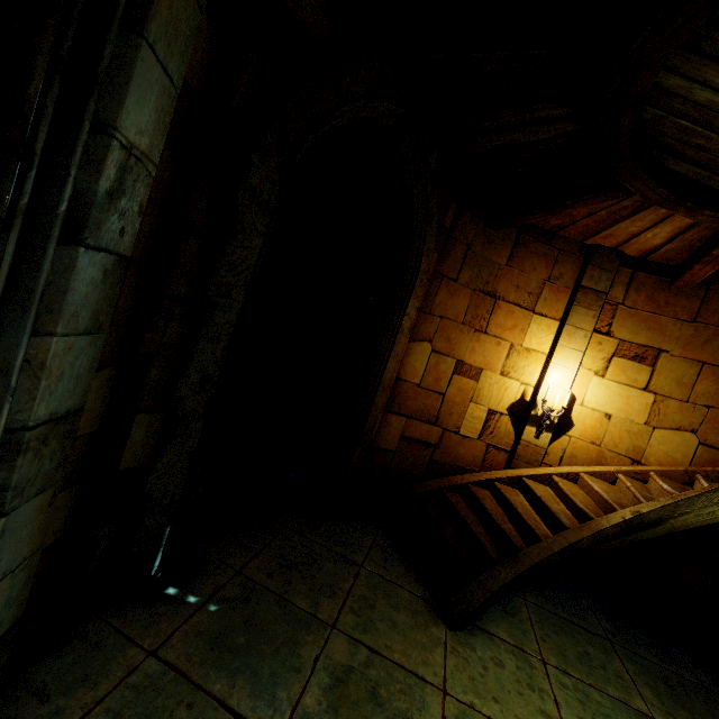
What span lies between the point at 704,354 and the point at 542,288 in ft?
8.88

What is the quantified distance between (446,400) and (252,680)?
4.83 meters

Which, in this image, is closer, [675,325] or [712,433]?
[712,433]

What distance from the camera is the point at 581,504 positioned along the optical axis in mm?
4902

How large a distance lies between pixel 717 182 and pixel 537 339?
10.9 ft

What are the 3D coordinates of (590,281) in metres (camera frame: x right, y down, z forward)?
(4.09, -1.38, 6.37)

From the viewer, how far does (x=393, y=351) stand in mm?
5645

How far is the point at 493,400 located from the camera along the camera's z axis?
671cm

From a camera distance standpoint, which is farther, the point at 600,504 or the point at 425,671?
the point at 600,504

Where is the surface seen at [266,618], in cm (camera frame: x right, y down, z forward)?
(-86, 241, 335)

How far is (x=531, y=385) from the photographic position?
6.66m

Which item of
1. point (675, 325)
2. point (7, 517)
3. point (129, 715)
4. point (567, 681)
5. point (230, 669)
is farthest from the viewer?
point (675, 325)

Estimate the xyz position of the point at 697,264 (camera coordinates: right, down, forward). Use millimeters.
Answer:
(4747, -1335, 5055)

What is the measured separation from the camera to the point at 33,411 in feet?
4.48

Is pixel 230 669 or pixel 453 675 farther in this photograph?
pixel 453 675

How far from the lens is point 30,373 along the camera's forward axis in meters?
1.34

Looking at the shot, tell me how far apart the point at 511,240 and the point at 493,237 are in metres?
0.37

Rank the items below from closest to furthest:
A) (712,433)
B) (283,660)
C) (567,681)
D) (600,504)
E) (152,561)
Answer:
1. (283,660)
2. (152,561)
3. (567,681)
4. (600,504)
5. (712,433)

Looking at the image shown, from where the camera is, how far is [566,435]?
258 inches

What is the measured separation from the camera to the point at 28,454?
4.64 feet

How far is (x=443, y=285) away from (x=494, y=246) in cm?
122

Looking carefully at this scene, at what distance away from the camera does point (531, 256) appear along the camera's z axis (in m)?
6.51

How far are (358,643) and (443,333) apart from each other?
455 centimetres
